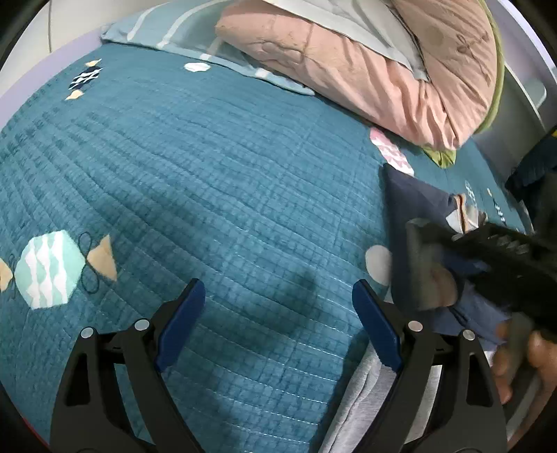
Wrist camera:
| nearer of the surface at (149,76) and the surface at (201,371) | the surface at (201,371) |
| distance camera to the surface at (152,198) | 145 millimetres |
| the surface at (299,52) range from camera | 221 millimetres |
| deeper of the surface at (171,226) and the surface at (227,331) | the surface at (171,226) |
| the surface at (149,269) range from camera | 122 millimetres |
